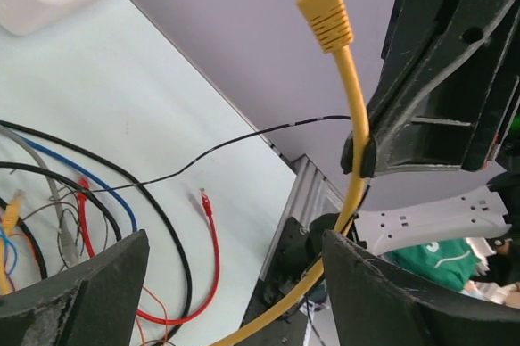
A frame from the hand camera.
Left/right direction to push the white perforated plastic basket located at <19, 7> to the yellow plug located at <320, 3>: right.
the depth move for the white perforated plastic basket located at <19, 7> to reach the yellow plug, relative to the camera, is closer
